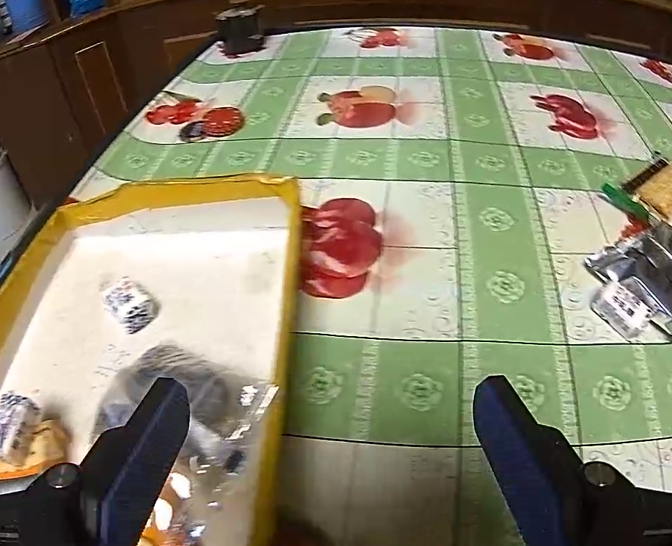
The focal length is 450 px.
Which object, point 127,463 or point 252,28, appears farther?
point 252,28

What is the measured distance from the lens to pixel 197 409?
6.54 inches

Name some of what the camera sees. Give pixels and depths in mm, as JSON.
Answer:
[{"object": "tray", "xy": [100, 214], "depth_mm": 287}]

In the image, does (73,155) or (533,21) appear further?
(73,155)

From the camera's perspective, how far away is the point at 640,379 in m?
0.20

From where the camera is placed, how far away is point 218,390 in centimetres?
17.0

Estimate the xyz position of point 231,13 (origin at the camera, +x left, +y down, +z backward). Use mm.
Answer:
(136, -337, -509)

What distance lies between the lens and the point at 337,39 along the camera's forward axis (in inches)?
21.42

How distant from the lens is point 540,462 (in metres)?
0.08

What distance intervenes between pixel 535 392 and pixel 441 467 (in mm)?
61

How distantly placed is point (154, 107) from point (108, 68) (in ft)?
3.50

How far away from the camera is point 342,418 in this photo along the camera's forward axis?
8.06 inches

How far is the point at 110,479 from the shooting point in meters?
0.07

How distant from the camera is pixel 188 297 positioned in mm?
259

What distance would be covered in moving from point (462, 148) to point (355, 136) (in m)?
0.09

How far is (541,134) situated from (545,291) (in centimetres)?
18.5

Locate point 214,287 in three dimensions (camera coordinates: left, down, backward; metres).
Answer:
(0.072, 0.009, -0.263)

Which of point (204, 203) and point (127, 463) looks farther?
point (204, 203)
